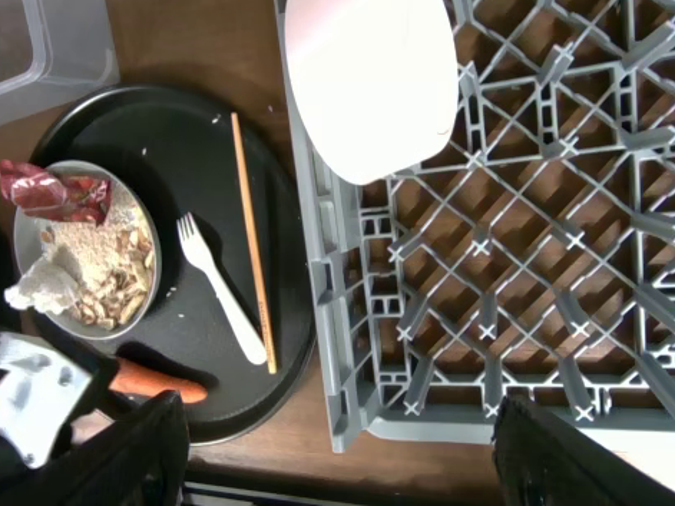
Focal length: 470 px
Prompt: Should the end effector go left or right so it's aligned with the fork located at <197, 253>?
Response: Left

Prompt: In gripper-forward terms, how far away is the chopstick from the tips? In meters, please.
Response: 0.332 m

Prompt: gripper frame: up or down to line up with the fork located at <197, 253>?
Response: Down

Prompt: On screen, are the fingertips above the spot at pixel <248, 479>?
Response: Yes

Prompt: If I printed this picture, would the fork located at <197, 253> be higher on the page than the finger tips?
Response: Yes

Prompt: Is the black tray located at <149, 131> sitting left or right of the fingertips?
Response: Left

